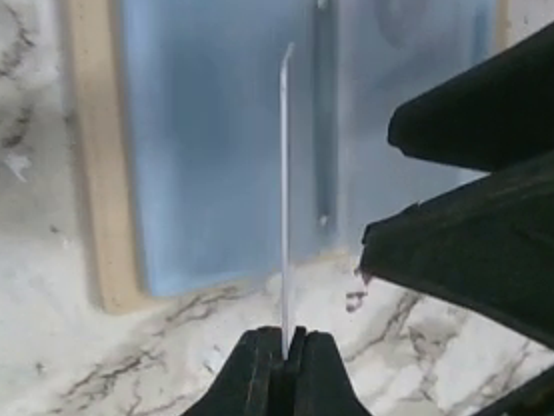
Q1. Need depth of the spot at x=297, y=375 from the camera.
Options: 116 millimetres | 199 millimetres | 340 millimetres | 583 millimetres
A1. 116 millimetres

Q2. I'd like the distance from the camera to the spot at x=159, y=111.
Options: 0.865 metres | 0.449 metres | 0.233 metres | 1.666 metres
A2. 0.233 metres

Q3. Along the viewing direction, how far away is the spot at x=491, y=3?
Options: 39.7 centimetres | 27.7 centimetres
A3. 27.7 centimetres

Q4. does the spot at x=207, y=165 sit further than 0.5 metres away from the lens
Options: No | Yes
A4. No

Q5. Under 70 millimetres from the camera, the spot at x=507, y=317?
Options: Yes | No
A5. No

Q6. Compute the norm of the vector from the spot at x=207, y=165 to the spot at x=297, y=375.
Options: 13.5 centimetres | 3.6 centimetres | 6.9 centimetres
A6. 13.5 centimetres

